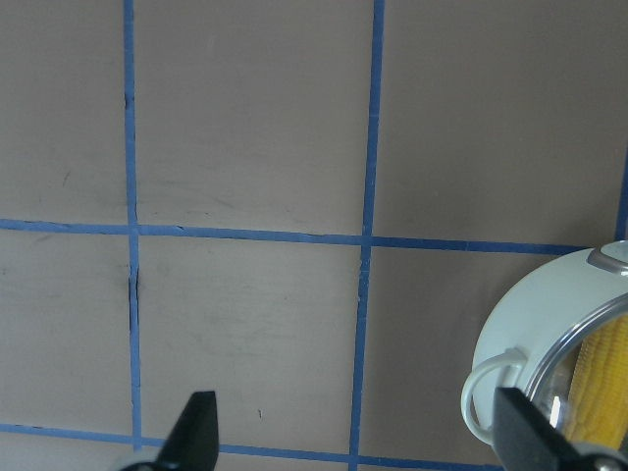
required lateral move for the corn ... right
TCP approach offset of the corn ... 193 mm
